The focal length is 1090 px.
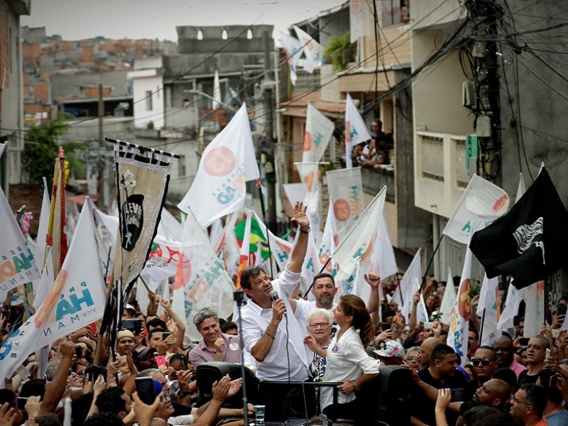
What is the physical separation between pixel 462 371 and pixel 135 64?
54.2 metres

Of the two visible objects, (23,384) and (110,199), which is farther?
(110,199)

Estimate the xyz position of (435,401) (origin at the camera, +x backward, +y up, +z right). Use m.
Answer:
(-7.82, -1.36, 1.09)

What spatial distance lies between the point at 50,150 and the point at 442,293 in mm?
25193

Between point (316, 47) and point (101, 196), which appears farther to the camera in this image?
point (101, 196)

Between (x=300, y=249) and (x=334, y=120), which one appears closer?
(x=300, y=249)

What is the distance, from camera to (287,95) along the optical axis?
40.4 metres

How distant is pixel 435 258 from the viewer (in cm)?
2406

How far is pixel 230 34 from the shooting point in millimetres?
62147

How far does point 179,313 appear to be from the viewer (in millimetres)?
14283

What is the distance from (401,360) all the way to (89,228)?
3.07m

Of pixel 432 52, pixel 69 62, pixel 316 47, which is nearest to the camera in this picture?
pixel 432 52

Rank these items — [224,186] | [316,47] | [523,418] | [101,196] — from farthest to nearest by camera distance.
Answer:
1. [101,196]
2. [316,47]
3. [224,186]
4. [523,418]

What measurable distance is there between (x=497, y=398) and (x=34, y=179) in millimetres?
31906

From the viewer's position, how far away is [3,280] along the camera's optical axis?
10730 millimetres

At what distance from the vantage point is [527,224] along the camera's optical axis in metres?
10.1

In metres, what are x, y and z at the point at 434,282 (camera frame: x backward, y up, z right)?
(-17.30, -1.11, 2.40)

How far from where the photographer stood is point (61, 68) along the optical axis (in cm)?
6935

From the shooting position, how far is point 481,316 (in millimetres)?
12282

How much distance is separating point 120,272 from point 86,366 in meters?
1.09

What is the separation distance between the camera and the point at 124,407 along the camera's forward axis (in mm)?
7050

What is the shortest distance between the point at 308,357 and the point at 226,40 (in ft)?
176

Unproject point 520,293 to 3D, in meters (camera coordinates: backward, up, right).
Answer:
(-12.17, -0.91, 2.65)
